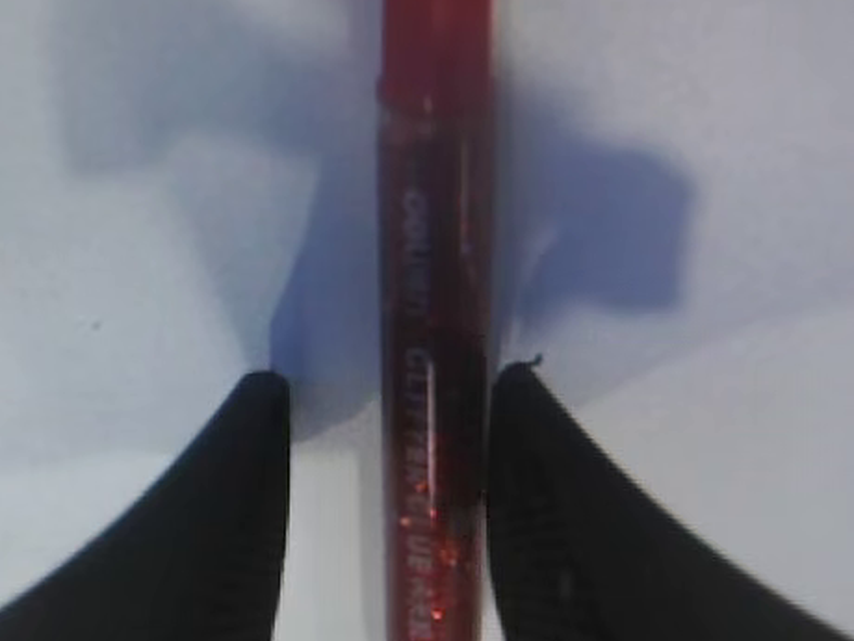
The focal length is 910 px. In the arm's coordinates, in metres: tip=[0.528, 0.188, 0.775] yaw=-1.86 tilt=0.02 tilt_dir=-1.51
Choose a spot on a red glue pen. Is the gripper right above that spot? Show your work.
Red glue pen: at (433, 151)
Spot straight below the gripper: (389, 435)
Offset right in the picture ≈ 0.004 m
Offset up in the picture ≈ 0.041 m
Picture right, in the arm's axes = (cos(yaw), sin(yaw)) = (cos(-1.86), sin(-1.86)) = (-0.285, -0.958)
Picture up, in the arm's axes = (-sin(yaw), cos(yaw)) = (0.958, -0.285)
Move = offset right * picture right + offset up * picture up = 0.004 * (-0.285, -0.958) + 0.041 * (0.958, -0.285) = (0.038, -0.016) m
Target = tip + move = (0.528, 0.188) + (0.038, -0.016) = (0.566, 0.172) m
Length of the move = sqrt(0.038^2 + (-0.016)^2) = 0.041 m
Lined up (within 0.02 m)? 0.041 >= 0.02, so no
